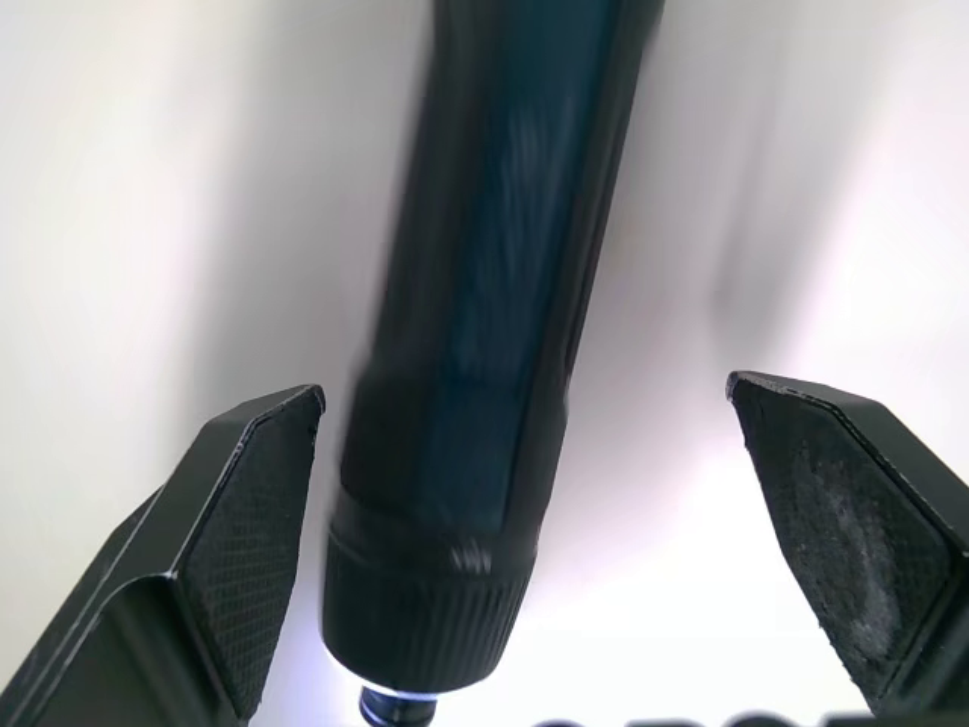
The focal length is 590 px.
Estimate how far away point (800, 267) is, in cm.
12.0
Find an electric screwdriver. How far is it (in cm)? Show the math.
Position in the image: (456, 424)
Endpoints: (375, 331), (570, 375)
Span in pixels = √((570 − 375)² + (375 − 331)²) = 200 px
Physical span ≈ 3.2 cm
Distance = focal length × physical span / span in pixels = 590 × 3.2 / 200 = 9.4 cm
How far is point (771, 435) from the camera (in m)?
0.088
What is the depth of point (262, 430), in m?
0.077
